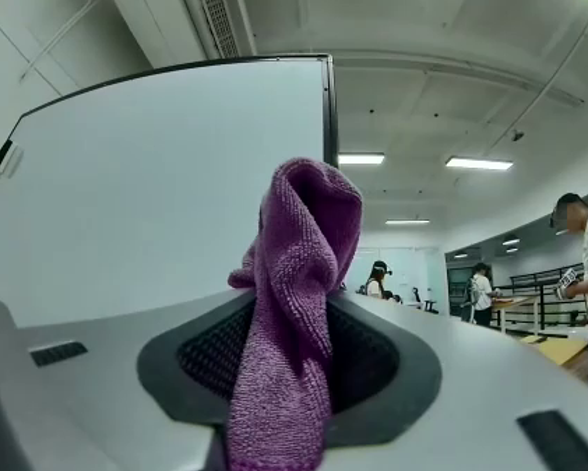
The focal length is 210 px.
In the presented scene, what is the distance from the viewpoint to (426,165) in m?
3.70

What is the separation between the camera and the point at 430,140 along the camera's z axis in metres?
2.97

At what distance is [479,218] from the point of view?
3823 millimetres

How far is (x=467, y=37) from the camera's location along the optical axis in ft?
3.68

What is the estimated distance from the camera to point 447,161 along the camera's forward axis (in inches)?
92.78

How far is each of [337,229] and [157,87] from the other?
0.47 m

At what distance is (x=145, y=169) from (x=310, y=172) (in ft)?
1.00

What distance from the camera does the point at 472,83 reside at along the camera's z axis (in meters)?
1.69

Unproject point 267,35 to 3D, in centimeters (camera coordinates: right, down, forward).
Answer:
(-26.6, -189.2, 146.0)

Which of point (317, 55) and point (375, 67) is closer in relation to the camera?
point (317, 55)

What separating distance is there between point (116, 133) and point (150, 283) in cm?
29.5

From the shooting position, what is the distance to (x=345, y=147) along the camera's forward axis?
11.455ft

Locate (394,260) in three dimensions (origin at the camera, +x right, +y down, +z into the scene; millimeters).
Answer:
(2544, 705, 5185)

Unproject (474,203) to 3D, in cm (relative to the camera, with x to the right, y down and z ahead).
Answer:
(399.7, -52.9, 383.4)

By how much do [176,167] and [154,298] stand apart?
180 millimetres

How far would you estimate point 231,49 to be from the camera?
122.5cm

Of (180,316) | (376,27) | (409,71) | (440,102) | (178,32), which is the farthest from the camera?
(440,102)

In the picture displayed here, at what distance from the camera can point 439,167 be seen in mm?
3667

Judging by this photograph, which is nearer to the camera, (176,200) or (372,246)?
(176,200)

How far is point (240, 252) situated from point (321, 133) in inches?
7.51

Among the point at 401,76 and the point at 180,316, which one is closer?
the point at 180,316

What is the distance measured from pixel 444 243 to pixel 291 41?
18.847 ft

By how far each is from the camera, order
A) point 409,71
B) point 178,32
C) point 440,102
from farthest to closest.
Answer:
point 440,102 → point 409,71 → point 178,32
